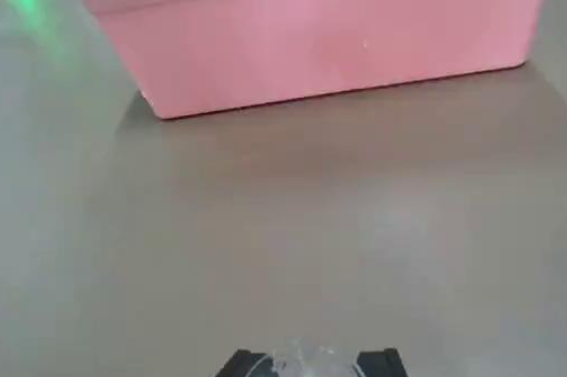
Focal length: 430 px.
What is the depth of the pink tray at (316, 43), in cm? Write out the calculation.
Physical span ≈ 30.1 cm
Edge pixels: (111, 41), (530, 41)
Span in pixels = 530 - 111 = 419 px
Distance from the camera = focal length × physical span / span in pixels = 430 × 30.1 / 419 = 30.9 cm
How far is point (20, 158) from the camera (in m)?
0.342
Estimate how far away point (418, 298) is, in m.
0.202
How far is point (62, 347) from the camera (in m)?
0.210
